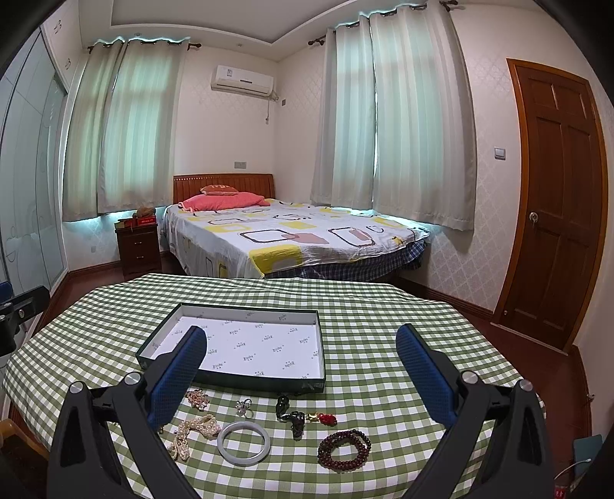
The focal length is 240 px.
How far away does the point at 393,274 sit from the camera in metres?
1.61

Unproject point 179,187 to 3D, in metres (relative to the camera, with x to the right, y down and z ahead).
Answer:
(-1.343, -0.853, 2.294)

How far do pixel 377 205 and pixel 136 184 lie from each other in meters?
2.41

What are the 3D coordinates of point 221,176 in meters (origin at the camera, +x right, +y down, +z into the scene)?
(-0.939, -1.058, 2.611)

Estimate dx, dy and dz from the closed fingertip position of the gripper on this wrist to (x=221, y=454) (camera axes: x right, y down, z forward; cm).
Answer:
(-9.7, 20.0, 7.9)

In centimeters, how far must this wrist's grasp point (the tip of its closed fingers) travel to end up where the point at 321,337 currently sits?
30.7

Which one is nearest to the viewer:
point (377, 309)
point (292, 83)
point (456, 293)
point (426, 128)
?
point (377, 309)

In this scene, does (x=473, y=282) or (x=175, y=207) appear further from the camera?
(x=175, y=207)

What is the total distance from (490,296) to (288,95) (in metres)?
3.18

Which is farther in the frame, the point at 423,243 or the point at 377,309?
the point at 423,243

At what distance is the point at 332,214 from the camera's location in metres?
1.93

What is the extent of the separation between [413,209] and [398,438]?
1.67 metres

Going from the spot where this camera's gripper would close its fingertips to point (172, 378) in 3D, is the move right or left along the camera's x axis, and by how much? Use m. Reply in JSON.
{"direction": "left", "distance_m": 0.051}

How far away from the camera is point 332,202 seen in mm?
2210

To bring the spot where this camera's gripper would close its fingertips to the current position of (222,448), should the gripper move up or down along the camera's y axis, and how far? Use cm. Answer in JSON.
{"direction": "down", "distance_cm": 19.3}

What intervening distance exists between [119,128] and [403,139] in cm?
271.6

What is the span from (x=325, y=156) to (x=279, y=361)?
2204 millimetres

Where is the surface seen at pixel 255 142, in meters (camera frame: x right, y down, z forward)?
(-0.586, -1.607, 2.806)

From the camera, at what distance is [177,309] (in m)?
0.49

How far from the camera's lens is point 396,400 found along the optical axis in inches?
11.76

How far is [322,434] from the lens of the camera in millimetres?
251

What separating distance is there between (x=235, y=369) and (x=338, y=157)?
2086 millimetres

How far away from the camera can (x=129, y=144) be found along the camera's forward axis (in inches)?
69.14

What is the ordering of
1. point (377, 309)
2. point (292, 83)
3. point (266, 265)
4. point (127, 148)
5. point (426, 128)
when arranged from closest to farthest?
point (377, 309) → point (266, 265) → point (426, 128) → point (127, 148) → point (292, 83)

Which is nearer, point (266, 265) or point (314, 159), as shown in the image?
point (266, 265)

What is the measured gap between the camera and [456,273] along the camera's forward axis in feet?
4.85

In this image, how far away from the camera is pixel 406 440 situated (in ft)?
0.74
